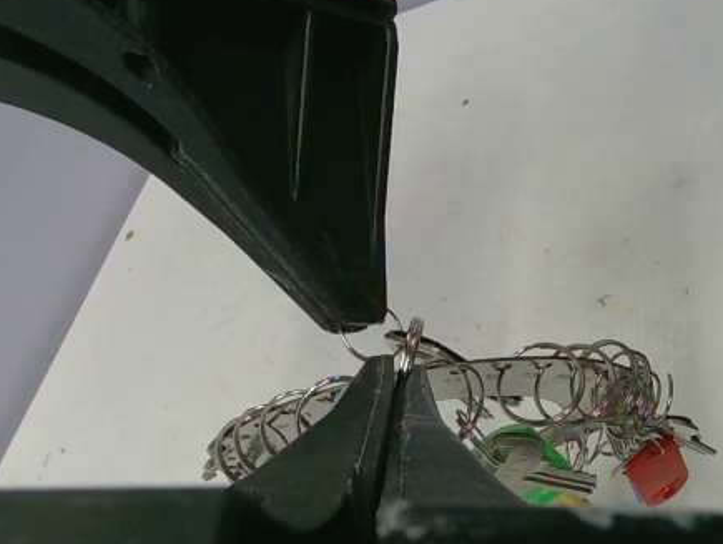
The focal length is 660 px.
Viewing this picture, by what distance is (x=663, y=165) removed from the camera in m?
0.433

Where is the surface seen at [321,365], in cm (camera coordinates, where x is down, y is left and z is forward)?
(7.2, 3.0, 50.5)

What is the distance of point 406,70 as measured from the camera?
678 mm

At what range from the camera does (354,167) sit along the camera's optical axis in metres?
0.170

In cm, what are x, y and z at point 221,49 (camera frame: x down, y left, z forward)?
(-5.2, 3.2, 15.7)

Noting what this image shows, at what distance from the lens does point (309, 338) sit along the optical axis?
52.9 centimetres

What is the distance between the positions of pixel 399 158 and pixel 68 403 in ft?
1.333

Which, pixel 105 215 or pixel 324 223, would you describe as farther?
pixel 105 215

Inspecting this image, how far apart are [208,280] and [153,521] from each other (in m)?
0.637

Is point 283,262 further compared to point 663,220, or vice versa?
point 663,220

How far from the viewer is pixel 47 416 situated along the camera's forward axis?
0.675 meters

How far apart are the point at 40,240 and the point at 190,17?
68.3 cm

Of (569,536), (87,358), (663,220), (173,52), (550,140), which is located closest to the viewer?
(569,536)

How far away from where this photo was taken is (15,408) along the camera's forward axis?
0.710 m

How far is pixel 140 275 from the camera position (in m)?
0.733

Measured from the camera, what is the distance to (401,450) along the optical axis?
0.091 metres

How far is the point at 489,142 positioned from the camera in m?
0.545

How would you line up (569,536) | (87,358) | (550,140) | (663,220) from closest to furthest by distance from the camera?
1. (569,536)
2. (663,220)
3. (550,140)
4. (87,358)

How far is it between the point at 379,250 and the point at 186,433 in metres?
0.425

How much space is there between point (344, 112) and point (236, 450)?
0.099m

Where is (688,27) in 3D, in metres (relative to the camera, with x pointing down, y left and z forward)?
(-0.191, -0.256, 0.495)

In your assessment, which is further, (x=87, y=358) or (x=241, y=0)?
(x=87, y=358)

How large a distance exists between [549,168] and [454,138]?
109 millimetres
